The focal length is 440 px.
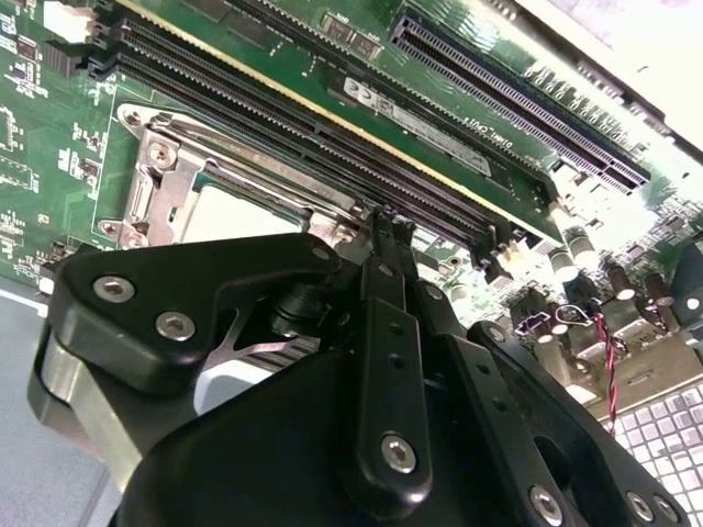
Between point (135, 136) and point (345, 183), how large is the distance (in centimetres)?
7.3

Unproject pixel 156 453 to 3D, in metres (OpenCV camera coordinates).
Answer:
(-0.026, 0.026, 0.058)

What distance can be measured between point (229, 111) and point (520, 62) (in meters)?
0.085

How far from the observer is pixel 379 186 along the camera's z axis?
14.8cm

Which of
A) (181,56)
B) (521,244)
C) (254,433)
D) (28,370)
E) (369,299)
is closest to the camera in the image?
(254,433)

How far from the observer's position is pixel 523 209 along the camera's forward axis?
122 mm

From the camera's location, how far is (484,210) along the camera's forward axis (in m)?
0.153

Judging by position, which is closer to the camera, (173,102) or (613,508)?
(613,508)

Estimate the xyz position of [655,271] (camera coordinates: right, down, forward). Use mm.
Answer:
(119, 5, 168)

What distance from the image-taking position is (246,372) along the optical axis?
237 mm

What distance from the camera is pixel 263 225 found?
0.159m

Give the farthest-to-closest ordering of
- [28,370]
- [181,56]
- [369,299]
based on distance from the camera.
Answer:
[28,370] > [181,56] > [369,299]

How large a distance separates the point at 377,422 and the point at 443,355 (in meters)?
0.036

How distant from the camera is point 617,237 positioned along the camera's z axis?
0.159 metres

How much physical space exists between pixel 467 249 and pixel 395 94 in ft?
0.209

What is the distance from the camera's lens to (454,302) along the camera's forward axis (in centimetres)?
17.9

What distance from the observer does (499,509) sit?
0.212 ft

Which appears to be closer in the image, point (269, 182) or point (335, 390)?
point (335, 390)

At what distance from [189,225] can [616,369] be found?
0.603ft

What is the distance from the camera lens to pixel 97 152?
15.1 centimetres

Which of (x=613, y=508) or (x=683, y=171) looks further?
(x=683, y=171)

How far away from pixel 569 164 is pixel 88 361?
0.141m

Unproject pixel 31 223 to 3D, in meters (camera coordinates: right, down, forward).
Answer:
(-0.132, -0.015, 0.178)
